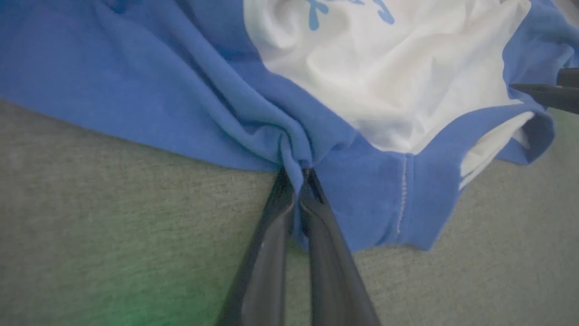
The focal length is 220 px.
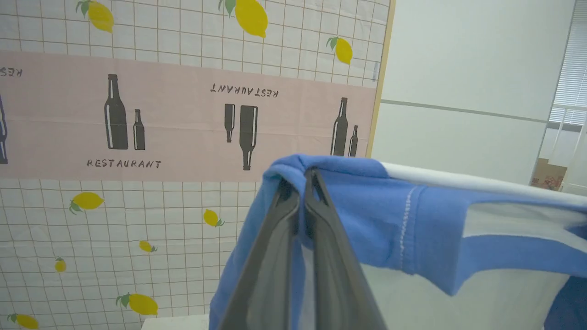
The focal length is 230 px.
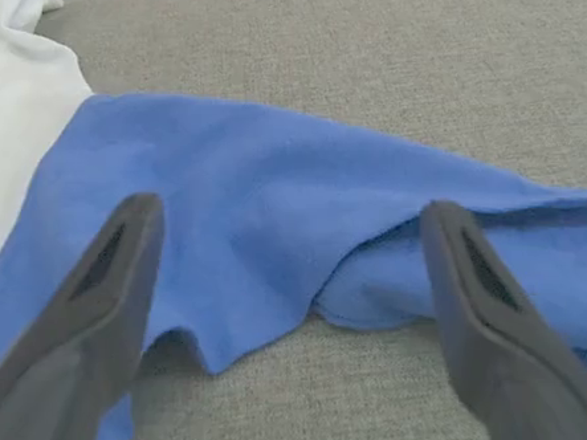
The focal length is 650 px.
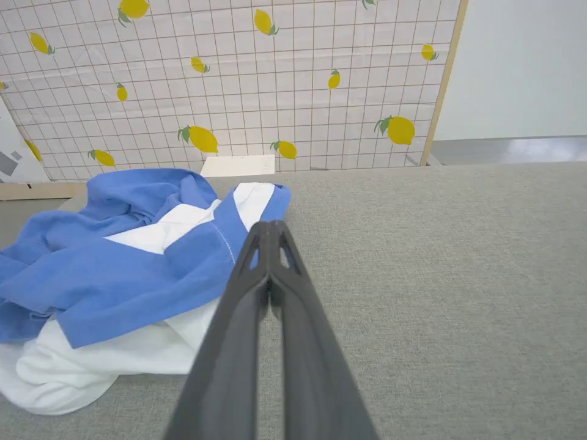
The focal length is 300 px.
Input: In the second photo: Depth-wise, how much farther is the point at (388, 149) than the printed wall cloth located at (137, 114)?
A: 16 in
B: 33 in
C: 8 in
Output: C
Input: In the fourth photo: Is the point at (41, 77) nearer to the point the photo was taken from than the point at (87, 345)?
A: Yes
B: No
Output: B
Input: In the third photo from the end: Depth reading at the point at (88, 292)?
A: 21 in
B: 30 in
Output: A
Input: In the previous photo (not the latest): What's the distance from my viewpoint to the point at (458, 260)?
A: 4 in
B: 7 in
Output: A
